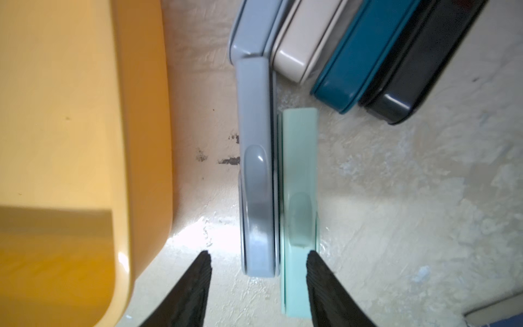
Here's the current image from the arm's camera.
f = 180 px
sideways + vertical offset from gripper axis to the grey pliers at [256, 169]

0.1 inches left / 1.2 inches up

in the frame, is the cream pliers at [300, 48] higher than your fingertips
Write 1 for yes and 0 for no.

1

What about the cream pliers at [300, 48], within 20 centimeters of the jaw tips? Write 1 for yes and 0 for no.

1

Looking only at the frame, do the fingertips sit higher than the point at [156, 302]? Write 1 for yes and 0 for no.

1

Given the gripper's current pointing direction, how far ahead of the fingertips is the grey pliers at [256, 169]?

about 1.6 inches

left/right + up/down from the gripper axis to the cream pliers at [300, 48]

0.9 inches right / 3.8 inches up

